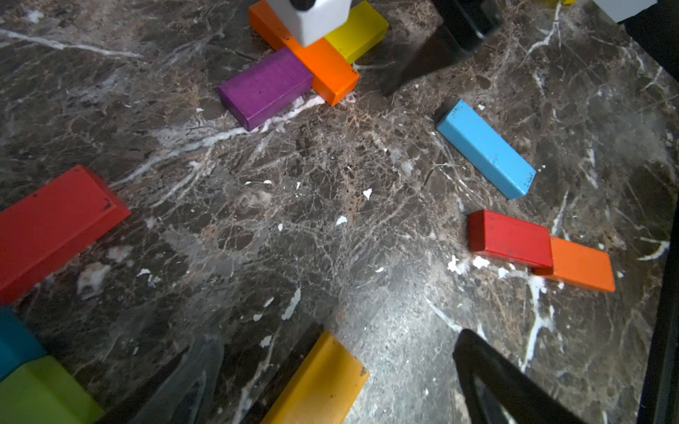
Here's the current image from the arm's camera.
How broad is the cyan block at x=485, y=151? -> 3.2 centimeters
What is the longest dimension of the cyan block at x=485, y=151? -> 8.7 centimeters
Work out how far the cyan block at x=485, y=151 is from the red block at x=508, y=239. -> 6.7 centimeters
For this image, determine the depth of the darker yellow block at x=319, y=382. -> 12.1 centimeters
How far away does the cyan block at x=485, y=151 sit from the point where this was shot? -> 19.2 centimeters
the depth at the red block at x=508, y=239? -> 17.4 centimeters
